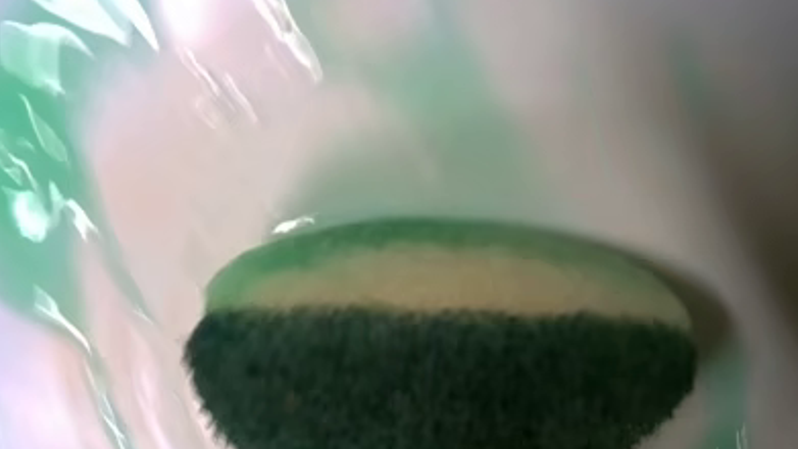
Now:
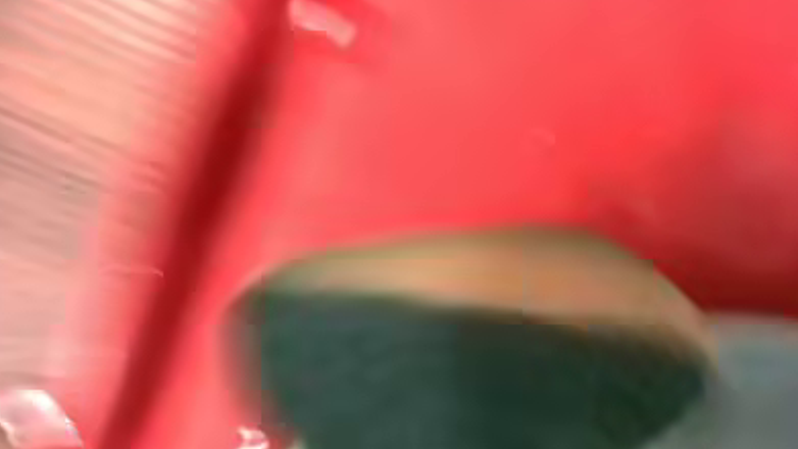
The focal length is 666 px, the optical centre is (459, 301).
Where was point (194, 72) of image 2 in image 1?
out of view
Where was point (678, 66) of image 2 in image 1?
out of view
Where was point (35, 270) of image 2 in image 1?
out of view
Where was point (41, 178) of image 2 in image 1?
out of view
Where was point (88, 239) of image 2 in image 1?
out of view
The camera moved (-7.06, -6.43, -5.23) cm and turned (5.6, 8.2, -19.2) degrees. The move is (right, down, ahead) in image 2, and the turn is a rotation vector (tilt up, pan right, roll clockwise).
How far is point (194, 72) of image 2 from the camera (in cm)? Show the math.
Same point in image 1: out of view, so can't triangulate
Depth by eye ≈ 11.4 cm
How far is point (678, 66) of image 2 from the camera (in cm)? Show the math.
Same point in image 1: out of view, so can't triangulate
Depth by eye ≈ 11.2 cm
